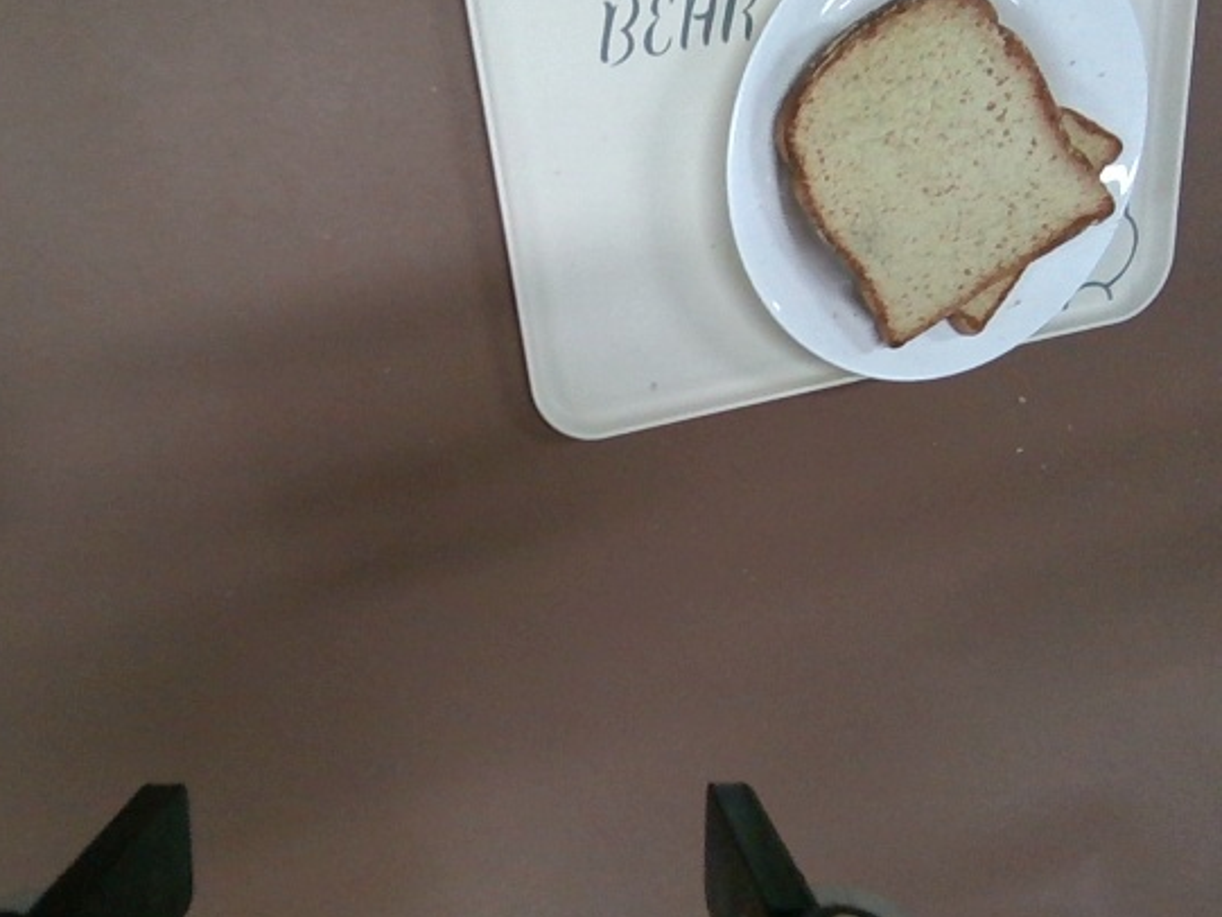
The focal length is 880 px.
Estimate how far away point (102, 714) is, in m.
0.47
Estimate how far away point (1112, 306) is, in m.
0.50
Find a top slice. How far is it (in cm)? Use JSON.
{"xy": [938, 172], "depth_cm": 40.2}
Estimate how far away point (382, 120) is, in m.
0.40
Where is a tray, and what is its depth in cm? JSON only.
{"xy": [613, 25], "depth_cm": 40.9}
